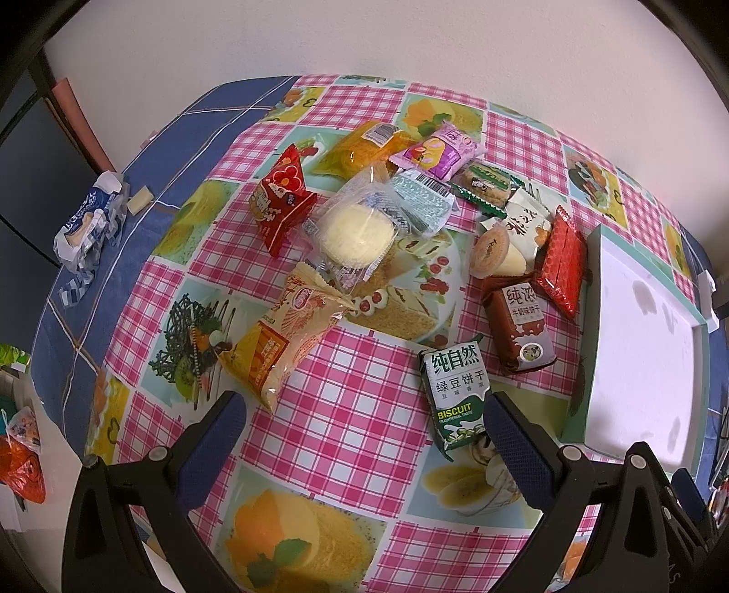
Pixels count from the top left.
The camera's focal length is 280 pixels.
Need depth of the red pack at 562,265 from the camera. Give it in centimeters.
19.8 cm
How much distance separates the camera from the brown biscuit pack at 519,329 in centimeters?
17.5 cm
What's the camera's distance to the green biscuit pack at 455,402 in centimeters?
15.9 cm
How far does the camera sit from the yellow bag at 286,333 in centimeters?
16.0 cm
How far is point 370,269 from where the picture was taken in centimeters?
20.2 cm
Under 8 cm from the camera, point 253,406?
nope
